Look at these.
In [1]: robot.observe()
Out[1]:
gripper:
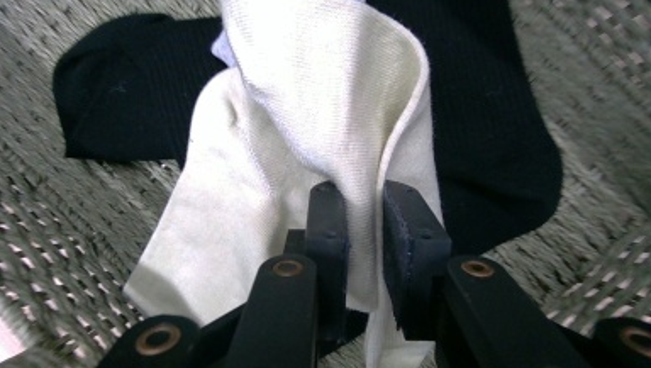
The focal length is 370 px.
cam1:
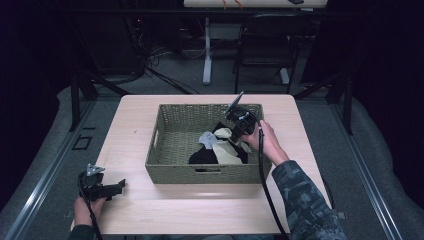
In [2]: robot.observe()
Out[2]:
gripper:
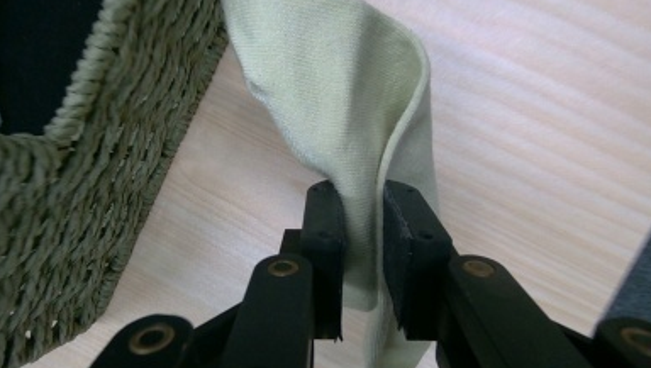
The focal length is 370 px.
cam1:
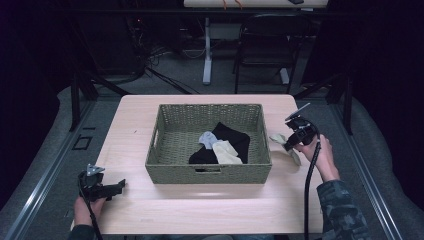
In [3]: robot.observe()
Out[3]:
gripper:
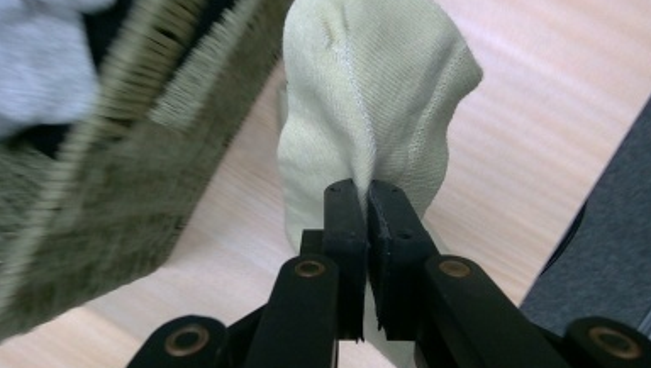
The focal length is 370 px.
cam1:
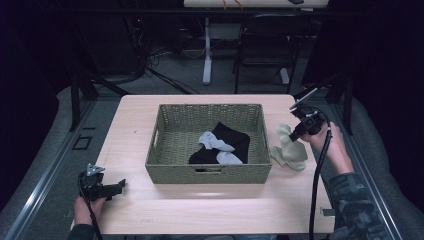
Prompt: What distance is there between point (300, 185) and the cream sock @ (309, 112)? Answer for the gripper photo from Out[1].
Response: It's about 38 millimetres.

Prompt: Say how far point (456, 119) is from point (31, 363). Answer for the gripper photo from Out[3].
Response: I get 315 millimetres.

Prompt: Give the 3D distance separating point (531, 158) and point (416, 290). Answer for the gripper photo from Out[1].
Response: About 130 millimetres.

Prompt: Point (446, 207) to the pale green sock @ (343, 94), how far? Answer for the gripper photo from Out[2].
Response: Just about 91 millimetres.

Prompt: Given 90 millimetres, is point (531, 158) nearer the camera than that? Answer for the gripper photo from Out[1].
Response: No

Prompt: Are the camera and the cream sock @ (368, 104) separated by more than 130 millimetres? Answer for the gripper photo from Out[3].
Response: No

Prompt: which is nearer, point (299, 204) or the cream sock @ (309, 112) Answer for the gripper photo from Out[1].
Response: The cream sock @ (309, 112), by the look of it.

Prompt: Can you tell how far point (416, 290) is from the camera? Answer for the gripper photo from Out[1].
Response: About 77 millimetres.

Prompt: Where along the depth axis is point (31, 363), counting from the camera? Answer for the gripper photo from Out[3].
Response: It's roughly 243 millimetres from the lens.

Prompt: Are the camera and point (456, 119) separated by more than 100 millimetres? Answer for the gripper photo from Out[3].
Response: Yes

